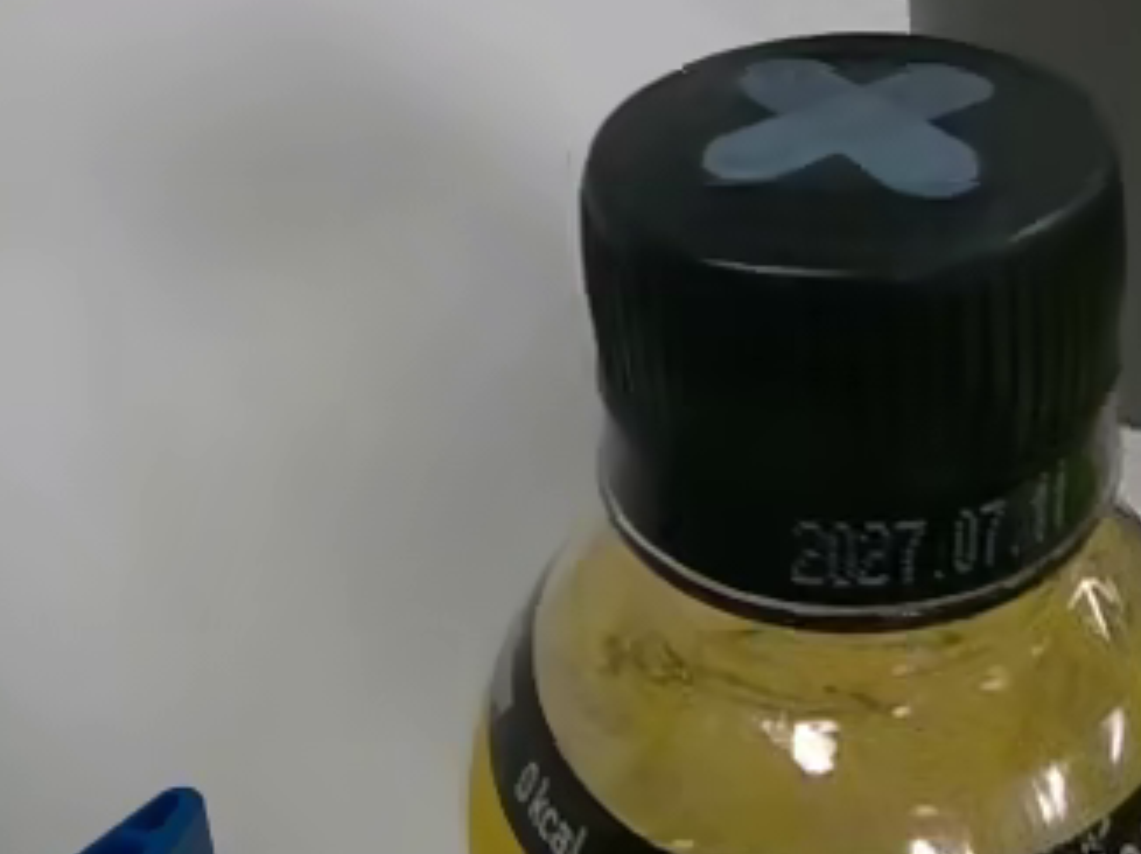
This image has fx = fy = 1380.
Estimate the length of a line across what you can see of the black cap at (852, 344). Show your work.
Real size ≈ 3.3 cm
Edge pixels: (852, 36), (852, 607)
Size in pixels = 607 − 36 = 571 px
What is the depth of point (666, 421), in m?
0.077
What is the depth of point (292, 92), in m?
0.583
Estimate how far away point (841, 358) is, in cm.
7.0
